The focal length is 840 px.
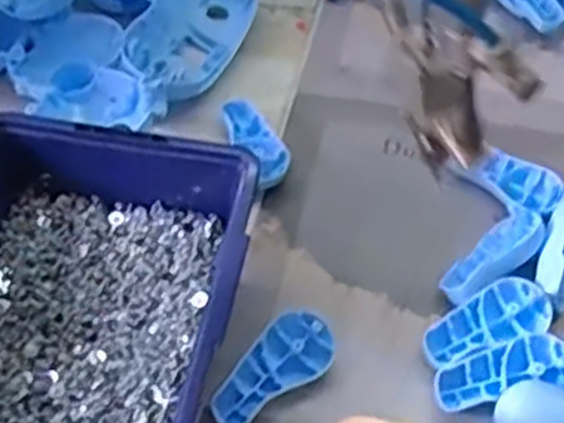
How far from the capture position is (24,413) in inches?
15.82

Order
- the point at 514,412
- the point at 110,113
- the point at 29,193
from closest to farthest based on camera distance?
the point at 514,412 → the point at 29,193 → the point at 110,113

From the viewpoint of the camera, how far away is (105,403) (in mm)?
401

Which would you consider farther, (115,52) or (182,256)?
(115,52)

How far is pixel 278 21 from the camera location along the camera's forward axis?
22.93 inches

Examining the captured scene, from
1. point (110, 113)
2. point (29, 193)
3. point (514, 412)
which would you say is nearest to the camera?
point (514, 412)

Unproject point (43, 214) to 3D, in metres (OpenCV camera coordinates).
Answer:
(-0.124, 0.001, 0.445)

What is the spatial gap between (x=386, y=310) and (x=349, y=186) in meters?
0.08

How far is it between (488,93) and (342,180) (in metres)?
0.12

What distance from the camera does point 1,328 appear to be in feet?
1.39

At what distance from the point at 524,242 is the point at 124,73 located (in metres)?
0.26

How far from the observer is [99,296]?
0.43m

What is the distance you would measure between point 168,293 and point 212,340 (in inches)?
2.45

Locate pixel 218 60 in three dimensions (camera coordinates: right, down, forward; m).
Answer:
(-0.042, -0.100, 0.556)

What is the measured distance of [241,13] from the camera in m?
0.58

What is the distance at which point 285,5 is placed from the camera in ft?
1.95

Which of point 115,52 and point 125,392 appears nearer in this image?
point 125,392

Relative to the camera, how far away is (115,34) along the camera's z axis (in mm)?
547

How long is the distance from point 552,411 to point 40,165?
290 millimetres

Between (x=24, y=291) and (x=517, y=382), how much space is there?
24.7cm

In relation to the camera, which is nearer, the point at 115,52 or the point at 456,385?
the point at 456,385

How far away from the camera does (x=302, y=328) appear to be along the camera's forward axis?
423 millimetres

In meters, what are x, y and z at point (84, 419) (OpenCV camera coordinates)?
(-0.091, 0.096, 0.402)
